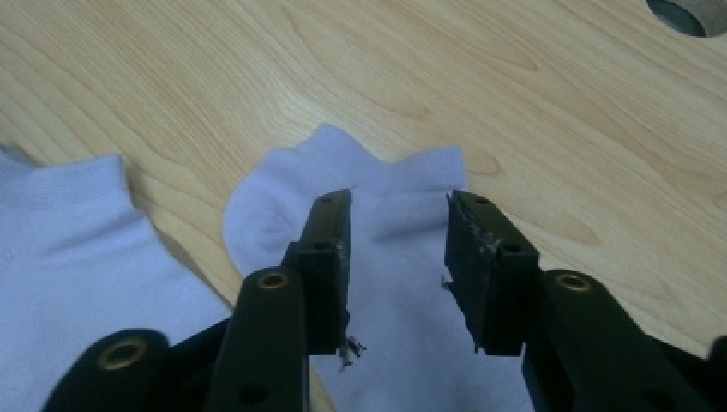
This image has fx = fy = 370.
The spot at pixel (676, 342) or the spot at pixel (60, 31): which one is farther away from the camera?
spot at pixel (60, 31)
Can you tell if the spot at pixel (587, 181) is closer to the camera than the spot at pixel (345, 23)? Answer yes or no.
yes
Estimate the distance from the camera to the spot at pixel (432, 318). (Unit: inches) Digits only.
5.6
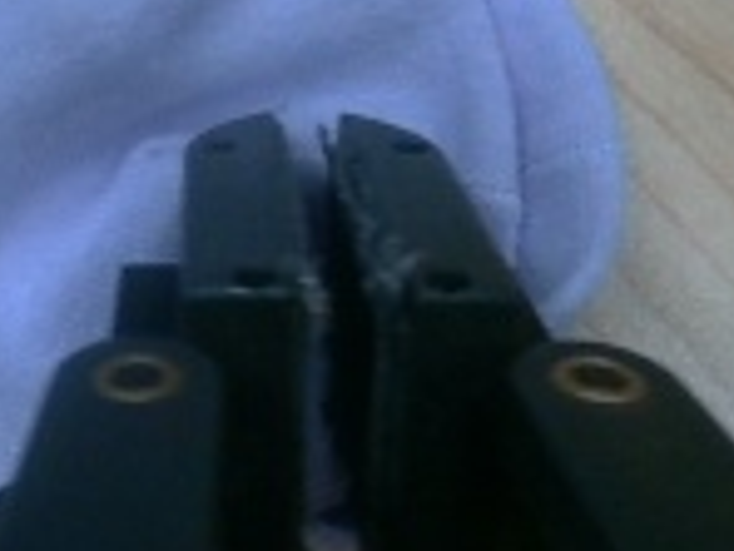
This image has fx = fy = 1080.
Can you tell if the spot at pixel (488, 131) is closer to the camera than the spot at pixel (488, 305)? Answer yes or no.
no
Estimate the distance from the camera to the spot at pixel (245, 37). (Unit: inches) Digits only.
4.0
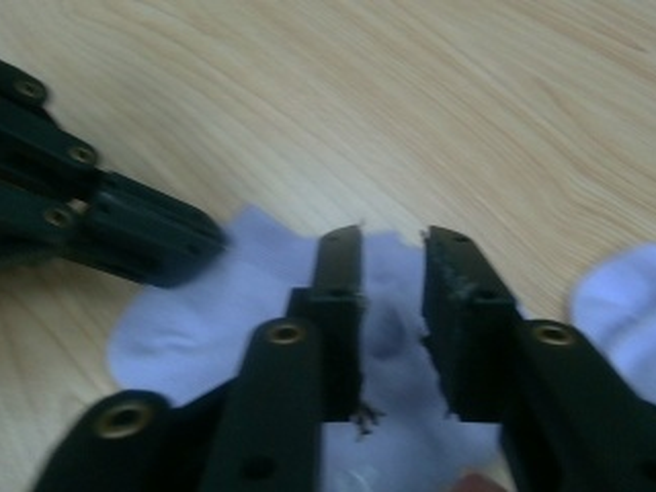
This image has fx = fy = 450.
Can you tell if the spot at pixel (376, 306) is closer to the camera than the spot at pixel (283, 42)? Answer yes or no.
yes
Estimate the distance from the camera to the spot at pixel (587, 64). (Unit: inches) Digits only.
8.2
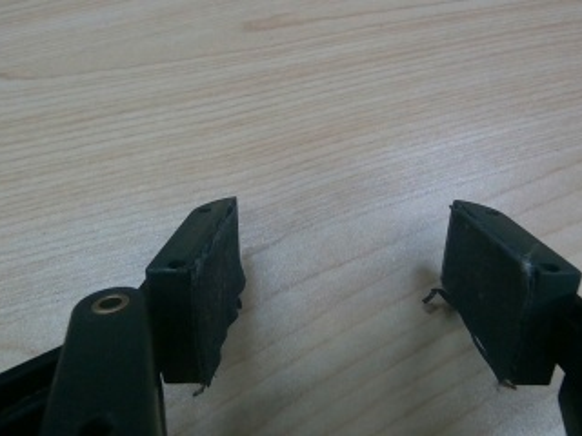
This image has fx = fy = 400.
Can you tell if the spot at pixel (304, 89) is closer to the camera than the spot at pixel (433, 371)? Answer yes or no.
no
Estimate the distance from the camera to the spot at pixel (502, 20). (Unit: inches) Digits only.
6.1
